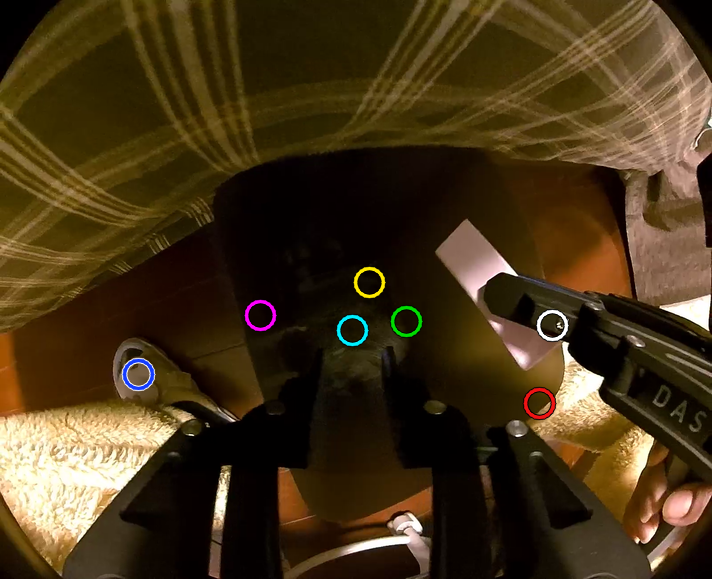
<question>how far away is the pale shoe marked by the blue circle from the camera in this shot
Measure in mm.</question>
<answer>about 223mm</answer>
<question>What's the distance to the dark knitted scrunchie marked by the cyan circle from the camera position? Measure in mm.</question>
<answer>about 129mm</answer>
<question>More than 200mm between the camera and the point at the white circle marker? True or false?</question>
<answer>false</answer>
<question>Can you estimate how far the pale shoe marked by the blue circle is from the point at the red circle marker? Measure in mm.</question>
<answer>about 377mm</answer>
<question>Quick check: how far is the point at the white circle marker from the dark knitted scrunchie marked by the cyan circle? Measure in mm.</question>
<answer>about 88mm</answer>
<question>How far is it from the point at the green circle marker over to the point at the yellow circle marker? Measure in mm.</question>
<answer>about 27mm</answer>
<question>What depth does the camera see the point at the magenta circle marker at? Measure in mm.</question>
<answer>about 119mm</answer>
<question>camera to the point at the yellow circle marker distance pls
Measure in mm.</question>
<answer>about 135mm</answer>
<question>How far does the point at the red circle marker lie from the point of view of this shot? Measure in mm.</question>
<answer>about 143mm</answer>
